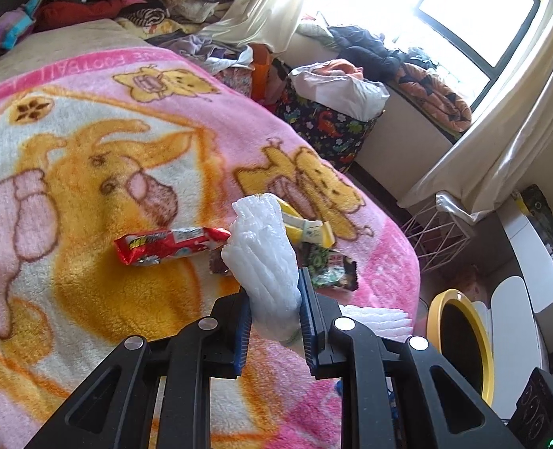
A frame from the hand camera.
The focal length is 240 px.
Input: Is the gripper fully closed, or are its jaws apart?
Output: The gripper's jaws are apart, with a white crumpled item between them.
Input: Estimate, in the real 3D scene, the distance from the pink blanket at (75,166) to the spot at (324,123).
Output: 1071 mm
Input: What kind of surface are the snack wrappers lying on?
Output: A patterned blanket
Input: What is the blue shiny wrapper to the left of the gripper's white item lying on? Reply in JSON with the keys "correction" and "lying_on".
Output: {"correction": "The shiny wrapper to the left is red, not blue", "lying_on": "a patterned blanket"}
